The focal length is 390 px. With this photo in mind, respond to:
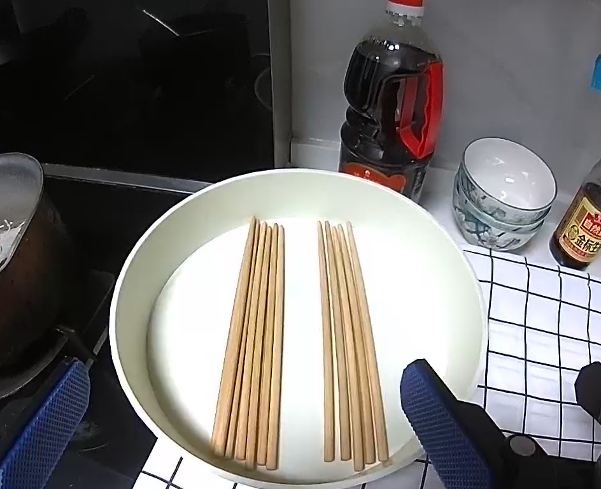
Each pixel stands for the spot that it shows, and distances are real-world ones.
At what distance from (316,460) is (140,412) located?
12.9 cm

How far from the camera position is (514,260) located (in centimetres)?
39.6

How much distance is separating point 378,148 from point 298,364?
212 mm

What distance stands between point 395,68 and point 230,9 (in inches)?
6.30

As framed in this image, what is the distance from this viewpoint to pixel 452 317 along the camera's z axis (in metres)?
0.321

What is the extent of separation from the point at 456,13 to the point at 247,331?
0.383 m

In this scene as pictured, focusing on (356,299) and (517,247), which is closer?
(356,299)

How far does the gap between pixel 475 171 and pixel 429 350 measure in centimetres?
19.5

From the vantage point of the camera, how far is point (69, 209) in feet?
1.502

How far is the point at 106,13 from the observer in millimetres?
327

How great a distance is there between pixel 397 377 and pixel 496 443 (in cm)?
23.9

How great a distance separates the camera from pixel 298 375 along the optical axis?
29.8 centimetres

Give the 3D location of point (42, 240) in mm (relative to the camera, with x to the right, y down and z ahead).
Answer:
(-190, -4, 245)

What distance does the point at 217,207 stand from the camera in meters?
0.372

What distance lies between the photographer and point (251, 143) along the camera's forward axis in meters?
0.424

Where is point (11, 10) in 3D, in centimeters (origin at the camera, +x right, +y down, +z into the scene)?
(-34.7, -30.1, 32.4)

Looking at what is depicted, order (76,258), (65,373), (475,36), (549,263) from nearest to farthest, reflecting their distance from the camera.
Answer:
(65,373) < (76,258) < (475,36) < (549,263)

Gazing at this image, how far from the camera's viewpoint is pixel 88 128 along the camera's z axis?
1.493ft

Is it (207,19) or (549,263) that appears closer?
(207,19)

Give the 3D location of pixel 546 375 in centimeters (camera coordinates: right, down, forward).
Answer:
(25.2, 12.7, 32.1)

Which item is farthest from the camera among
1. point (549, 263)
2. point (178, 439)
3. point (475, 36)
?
point (549, 263)

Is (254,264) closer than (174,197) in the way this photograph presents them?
Yes

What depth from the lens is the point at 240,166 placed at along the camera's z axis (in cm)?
44.9
